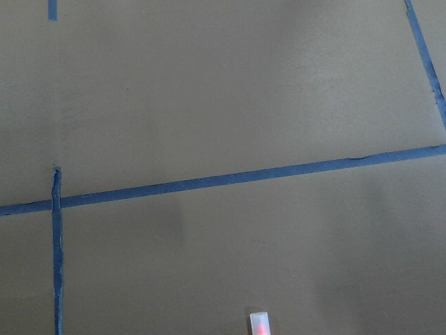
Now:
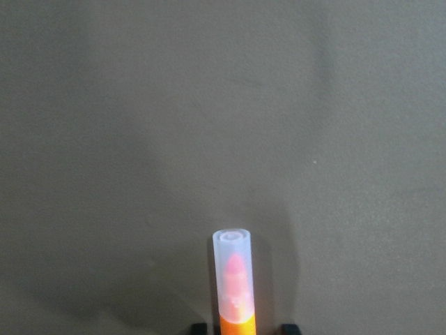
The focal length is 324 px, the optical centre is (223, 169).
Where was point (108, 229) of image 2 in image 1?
[198, 315]
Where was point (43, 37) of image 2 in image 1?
[175, 227]
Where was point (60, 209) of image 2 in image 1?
[176, 305]
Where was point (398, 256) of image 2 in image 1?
[342, 323]
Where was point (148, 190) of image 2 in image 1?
[218, 293]
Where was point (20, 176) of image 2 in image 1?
[159, 289]
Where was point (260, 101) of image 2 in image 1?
[266, 249]
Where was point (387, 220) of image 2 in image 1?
[333, 303]
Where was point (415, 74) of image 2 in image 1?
[331, 234]
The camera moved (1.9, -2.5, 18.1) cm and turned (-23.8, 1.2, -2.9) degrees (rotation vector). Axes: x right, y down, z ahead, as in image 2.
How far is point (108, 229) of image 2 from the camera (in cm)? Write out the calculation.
Match in image 1: (198, 315)
Lens distortion: small
With the camera's turn undone = (198, 315) rotated by (23.8, -1.2, 2.9) degrees = (190, 170)
Disparity in x = 190 - 108 = 82 px
Pixels from centre = 190 - 223 = -33 px
Depth = (focal length * move right - pixels from centre * move ahead) / disparity = (324 * 1.9 - (-33) * 18.1) / 82 = (615.6 - (-597.3)) / 82 = 1212.9 / 82 = 14.8 cm
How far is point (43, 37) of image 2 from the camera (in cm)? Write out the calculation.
Match in image 1: (175, 227)
Lens distortion: small
With the camera's turn undone = (175, 227) rotated by (23.8, -1.2, 2.9) degrees = (168, 88)
Disparity in x = 168 - 43 = 125 px
Pixels from centre = 168 - 223 = -55 px
Depth = (focal length * move right - pixels from centre * move ahead) / disparity = (324 * 1.9 - (-55) * 18.1) / 125 = (615.6 - (-995.5)) / 125 = 1611.1 / 125 = 12.9 cm
